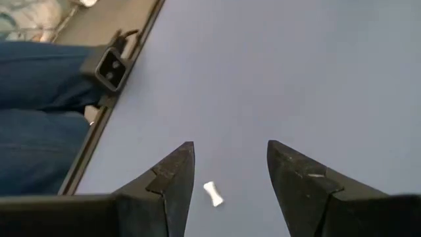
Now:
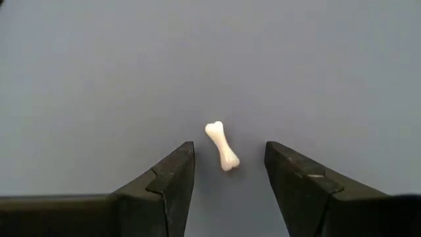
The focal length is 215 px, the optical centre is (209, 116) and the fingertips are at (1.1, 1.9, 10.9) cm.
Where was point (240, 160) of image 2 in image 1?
[223, 200]
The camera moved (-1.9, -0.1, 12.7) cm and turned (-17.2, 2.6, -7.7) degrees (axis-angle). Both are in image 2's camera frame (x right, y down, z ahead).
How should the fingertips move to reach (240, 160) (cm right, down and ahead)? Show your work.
Same point in image 1: (223, 200)
Lens distortion: small
Corrected for the turn = (223, 200) rotated by (17.2, -2.6, 7.7) degrees = (206, 132)
Parallax in x = 206 − 240 = -34 px
Pixels from centre = 206 − 209 = -3 px
Depth = (focal length × move right − pixels from centre × move ahead) / parallax = (215 × (-1.9) − (-3) × 12.7) / (-34) = (-408.5 − (-38.1)) / (-34) = -370.4 / (-34) = 10.9 cm
Right of the camera = (x − centre x) × depth / focal length = (240 − 209) × 10.9 / 215 = 1.6 cm
Down from the camera = (y − centre y) × depth / focal length = (160 − 116) × 10.9 / 215 = 2.2 cm
From the fingertips = (right, down, depth) − fingertips = (1.6, 2.2, 10.9) − (1.1, 1.9, 10.9) = (0.5, 0.3, 0.0) cm
Between the fingers? yes
